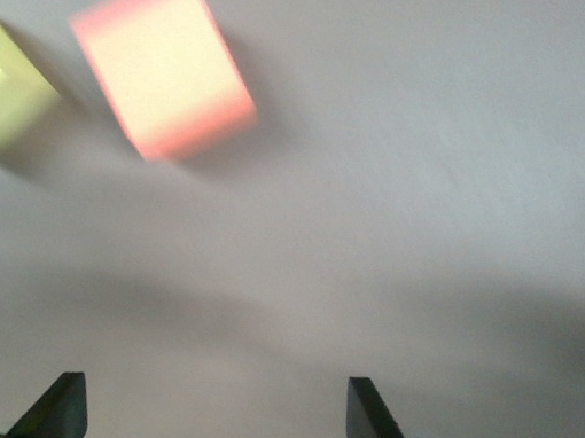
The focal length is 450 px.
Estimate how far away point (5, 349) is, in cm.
28.6
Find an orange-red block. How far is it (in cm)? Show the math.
Location: (151, 41)
Edges: (106, 97), (222, 39)
Size in the image = √((222 − 106)² + (97 − 39)²) = 130 px
Actual size ≈ 5.9 cm
Depth = focal length × actual size ÷ size in the image = 450 × 5.9 ÷ 130 = 20.4 cm
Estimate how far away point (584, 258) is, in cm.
26.4
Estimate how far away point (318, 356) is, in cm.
27.8
